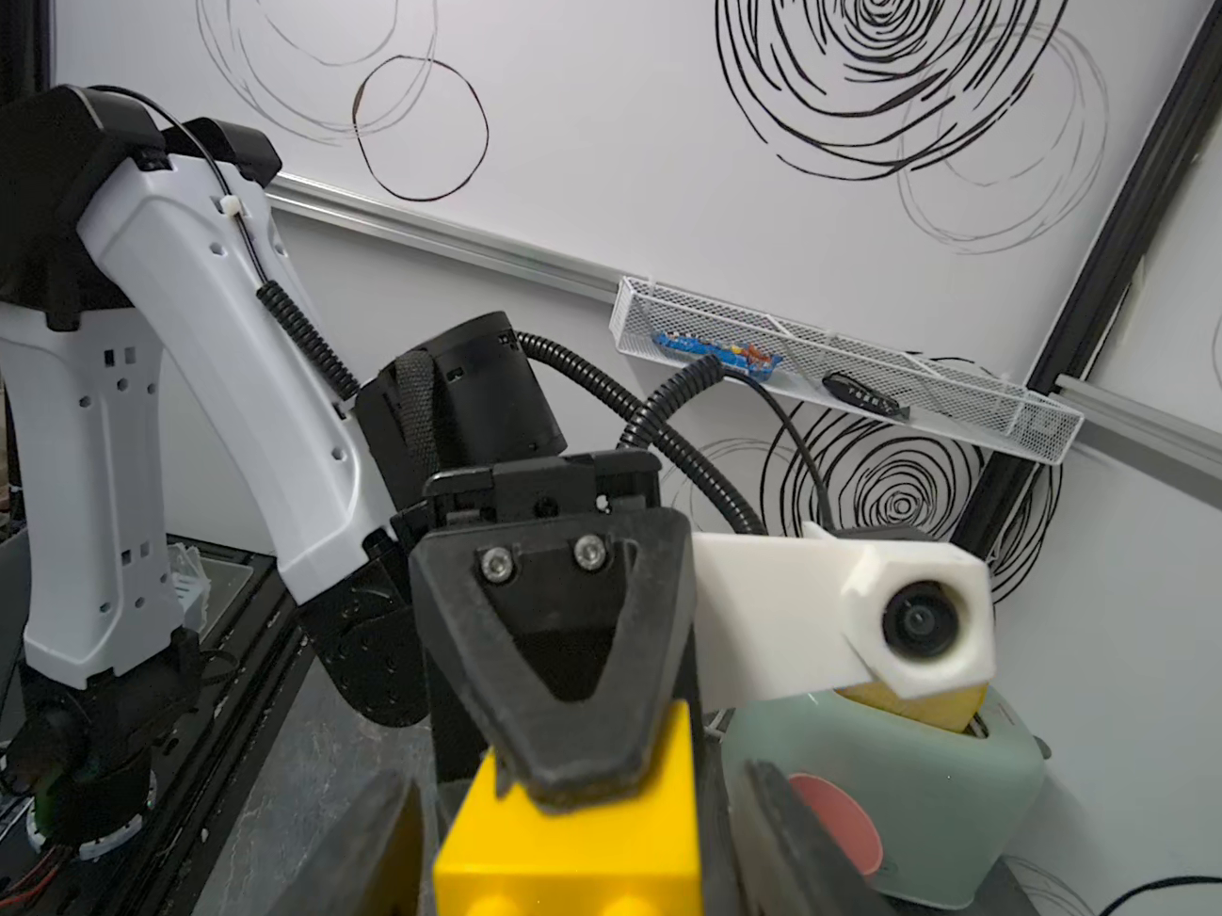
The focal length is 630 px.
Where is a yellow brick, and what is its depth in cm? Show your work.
Position in the image: (569, 858)
Opposite edges: (433, 871), (699, 851)
Size in the image = sqrt((699 - 433)**2 + (871 - 851)**2) = 267 px
Real size ~ 3.1 cm
Distance = focal length * real size / size in the image = 630 * 3.1 / 267 = 7.3 cm
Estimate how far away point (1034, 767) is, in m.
0.502
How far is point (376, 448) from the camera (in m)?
0.261
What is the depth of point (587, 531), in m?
0.146
